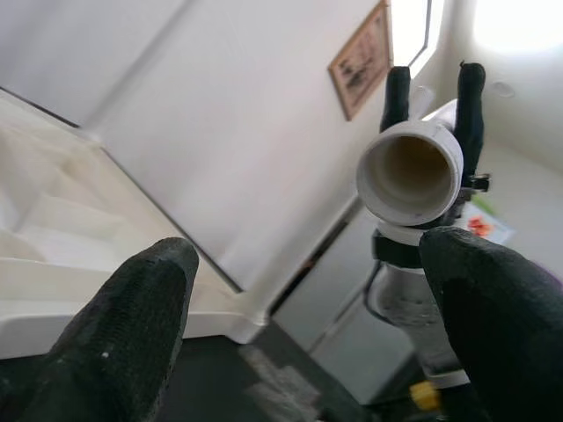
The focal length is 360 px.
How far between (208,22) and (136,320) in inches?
34.34

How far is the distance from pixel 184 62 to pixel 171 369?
84.3cm

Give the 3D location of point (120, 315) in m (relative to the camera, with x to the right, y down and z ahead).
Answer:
(-0.029, 0.018, 0.064)

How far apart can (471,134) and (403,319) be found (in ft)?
0.541

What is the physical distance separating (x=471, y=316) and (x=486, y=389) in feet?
0.045

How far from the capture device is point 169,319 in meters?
0.077

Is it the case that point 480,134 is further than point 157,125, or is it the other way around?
point 157,125

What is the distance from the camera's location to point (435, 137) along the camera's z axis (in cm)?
18.9

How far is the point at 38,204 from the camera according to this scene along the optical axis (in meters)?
0.309

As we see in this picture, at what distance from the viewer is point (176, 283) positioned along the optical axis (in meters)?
0.082

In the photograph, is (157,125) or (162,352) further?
(157,125)

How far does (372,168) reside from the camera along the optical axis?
215mm

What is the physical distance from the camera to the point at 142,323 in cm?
6.6

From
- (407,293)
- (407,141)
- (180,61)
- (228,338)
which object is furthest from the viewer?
(180,61)

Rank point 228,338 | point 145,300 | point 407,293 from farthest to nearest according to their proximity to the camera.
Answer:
point 228,338, point 407,293, point 145,300

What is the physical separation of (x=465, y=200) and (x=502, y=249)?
20.5 cm

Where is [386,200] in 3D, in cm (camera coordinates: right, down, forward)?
(6.1, -0.7, 21.8)

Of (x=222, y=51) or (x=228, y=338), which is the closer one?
(x=228, y=338)

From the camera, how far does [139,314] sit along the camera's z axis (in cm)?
6.6

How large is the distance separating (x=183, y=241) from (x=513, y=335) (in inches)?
3.10

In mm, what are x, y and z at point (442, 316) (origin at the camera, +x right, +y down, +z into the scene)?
(39, 26, 88)

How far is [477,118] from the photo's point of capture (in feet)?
0.773

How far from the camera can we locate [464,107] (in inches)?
9.43
